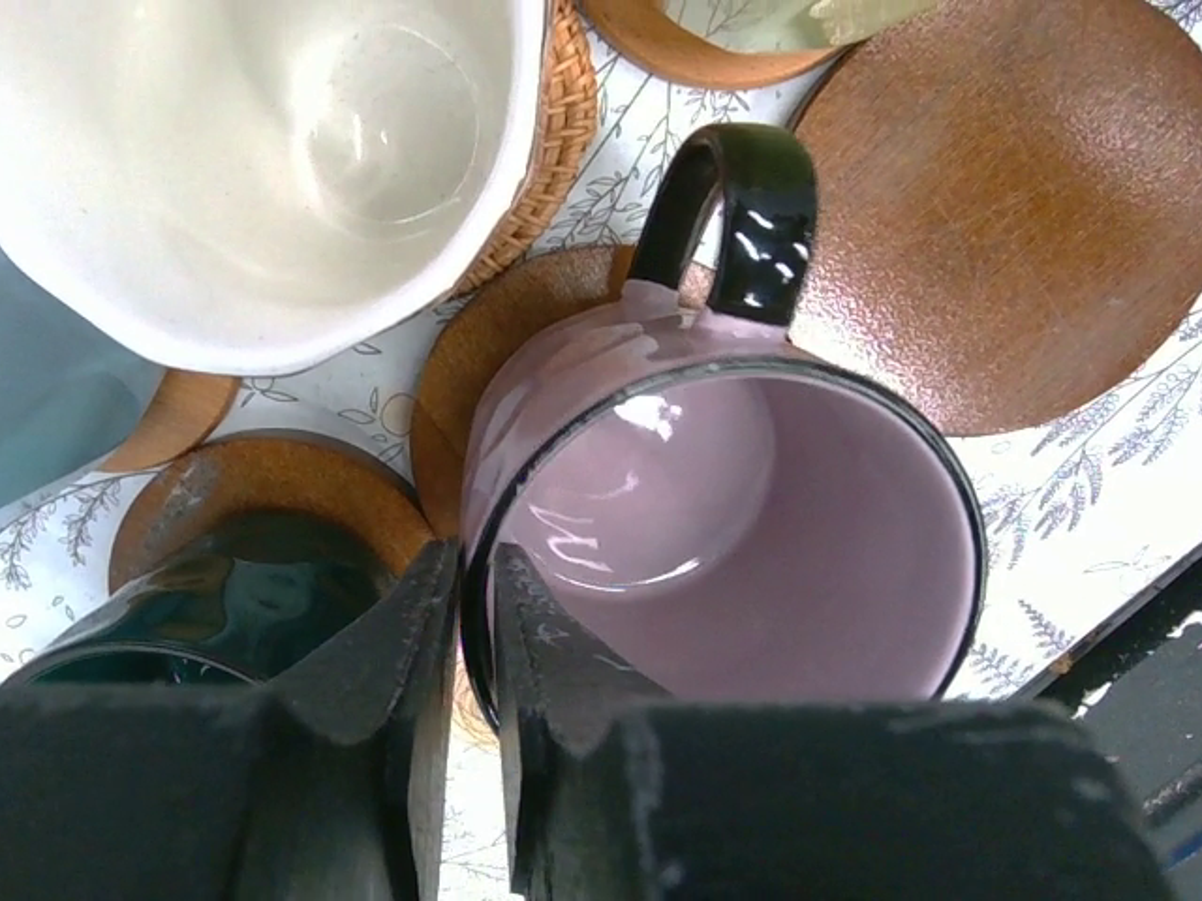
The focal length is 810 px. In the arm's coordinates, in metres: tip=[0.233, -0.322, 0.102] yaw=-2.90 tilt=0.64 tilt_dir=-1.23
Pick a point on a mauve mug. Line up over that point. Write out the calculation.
Mauve mug: at (727, 492)
Going straight down, the gripper lands at: (472, 560)
Error right in the image ≈ 0.055 m
Error up in the image ≈ 0.003 m
Image right, in the arm's axes = (cos(yaw), sin(yaw)) = (cos(-2.90), sin(-2.90)) = (-0.971, -0.239)
Image up, in the arm's axes = (-sin(yaw), cos(yaw)) = (0.239, -0.971)
Move = error right · image right + error up · image up = 0.055 · (-0.971, -0.239) + 0.003 · (0.239, -0.971) = (-0.053, -0.016) m
Target = tip + move = (0.233, -0.322) + (-0.053, -0.016) = (0.180, -0.338) m
Length of the move = √((-0.053)² + (-0.016)²) = 0.055 m
Already lined up (within 0.02 m)? 0.055 ≥ 0.02, so no
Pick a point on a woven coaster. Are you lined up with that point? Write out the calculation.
Woven coaster: at (566, 113)
Going straight down, the gripper lands at: (472, 560)
Error right in the image ≈ 0.017 m
Error up in the image ≈ 0.091 m
Image right, in the arm's axes = (cos(yaw), sin(yaw)) = (cos(-2.90), sin(-2.90)) = (-0.971, -0.239)
Image up, in the arm's axes = (-sin(yaw), cos(yaw)) = (0.239, -0.971)
Move = error right · image right + error up · image up = 0.017 · (-0.971, -0.239) + 0.091 · (0.239, -0.971) = (0.005, -0.092) m
Target = tip + move = (0.233, -0.322) + (0.005, -0.092) = (0.238, -0.414) m
Length of the move = √(0.005² + (-0.092)²) = 0.092 m
Lined up (within 0.02 m)? 0.092 ≥ 0.02, so no
